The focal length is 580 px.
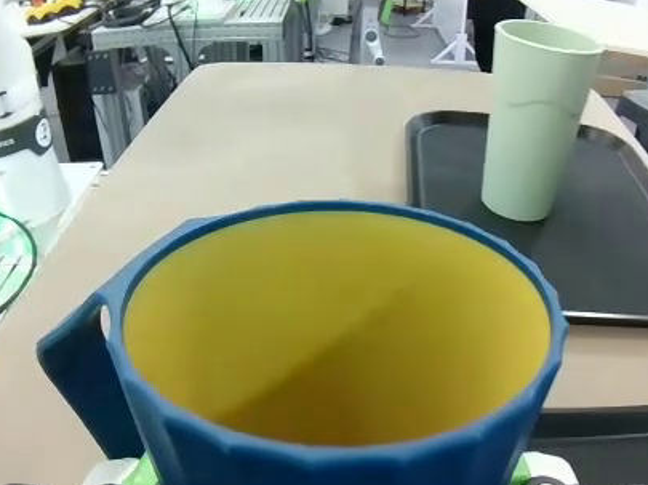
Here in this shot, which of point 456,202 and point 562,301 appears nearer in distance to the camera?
point 562,301

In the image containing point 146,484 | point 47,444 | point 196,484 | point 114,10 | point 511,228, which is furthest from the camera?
point 114,10

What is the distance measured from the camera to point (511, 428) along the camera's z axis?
0.072 metres

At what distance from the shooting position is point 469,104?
70.5 cm

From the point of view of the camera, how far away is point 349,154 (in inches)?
23.05

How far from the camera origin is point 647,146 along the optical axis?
2.083 meters

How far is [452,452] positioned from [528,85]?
39.9 centimetres

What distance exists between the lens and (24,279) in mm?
626

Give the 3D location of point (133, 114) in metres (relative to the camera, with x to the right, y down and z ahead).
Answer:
(-0.683, -0.462, 1.969)

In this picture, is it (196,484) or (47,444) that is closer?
(196,484)

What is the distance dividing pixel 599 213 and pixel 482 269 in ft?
1.464

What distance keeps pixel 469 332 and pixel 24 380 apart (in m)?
0.328

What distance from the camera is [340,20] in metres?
3.806

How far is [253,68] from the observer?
81.4 centimetres

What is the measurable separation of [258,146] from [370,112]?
0.153 meters

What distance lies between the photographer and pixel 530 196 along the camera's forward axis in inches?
18.36

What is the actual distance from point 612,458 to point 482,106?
509mm

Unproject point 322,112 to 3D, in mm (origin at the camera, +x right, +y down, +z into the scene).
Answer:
(-2, -154, 674)

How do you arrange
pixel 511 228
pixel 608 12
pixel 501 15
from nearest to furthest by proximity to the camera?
pixel 511 228 → pixel 608 12 → pixel 501 15

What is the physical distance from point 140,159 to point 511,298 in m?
0.540

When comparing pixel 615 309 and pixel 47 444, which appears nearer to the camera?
pixel 47 444

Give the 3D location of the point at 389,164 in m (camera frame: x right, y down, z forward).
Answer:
(0.065, -0.078, 0.569)

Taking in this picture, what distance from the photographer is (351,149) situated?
59.4 centimetres
